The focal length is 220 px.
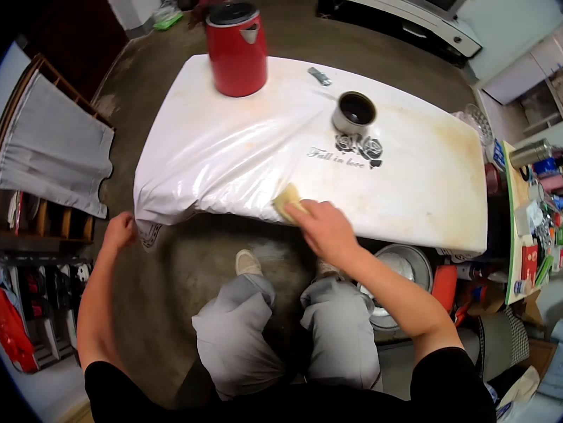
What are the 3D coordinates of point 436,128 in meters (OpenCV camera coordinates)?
(0.472, -0.259, 0.507)

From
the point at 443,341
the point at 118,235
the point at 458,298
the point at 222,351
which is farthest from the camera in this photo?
the point at 458,298

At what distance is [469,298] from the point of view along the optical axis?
73.5 cm

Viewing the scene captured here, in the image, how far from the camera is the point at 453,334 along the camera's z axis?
234 mm

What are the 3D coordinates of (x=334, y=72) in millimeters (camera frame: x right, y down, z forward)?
(144, -401, 519)

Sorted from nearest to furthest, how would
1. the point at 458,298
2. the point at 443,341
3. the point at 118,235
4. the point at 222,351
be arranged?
the point at 443,341
the point at 222,351
the point at 118,235
the point at 458,298

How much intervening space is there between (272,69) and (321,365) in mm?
736

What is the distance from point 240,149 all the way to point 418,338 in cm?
53.8

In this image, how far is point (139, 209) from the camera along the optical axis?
48.8 cm

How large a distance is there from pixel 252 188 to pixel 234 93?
9.51 inches

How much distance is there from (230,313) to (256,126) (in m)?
0.412

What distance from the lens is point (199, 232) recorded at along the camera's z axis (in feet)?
3.029

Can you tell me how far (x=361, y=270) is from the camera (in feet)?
1.180

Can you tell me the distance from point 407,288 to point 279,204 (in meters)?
0.296

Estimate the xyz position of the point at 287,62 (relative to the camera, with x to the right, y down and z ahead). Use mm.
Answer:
(9, -416, 504)

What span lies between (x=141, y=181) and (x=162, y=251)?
21.74 inches

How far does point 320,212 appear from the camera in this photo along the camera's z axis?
1.341 feet

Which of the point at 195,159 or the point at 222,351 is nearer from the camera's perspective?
the point at 222,351

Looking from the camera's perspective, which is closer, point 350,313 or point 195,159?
point 350,313

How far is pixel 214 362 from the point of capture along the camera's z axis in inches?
13.72

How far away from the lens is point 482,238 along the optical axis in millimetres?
472

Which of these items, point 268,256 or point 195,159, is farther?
point 268,256

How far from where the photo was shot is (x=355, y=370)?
1.106 ft
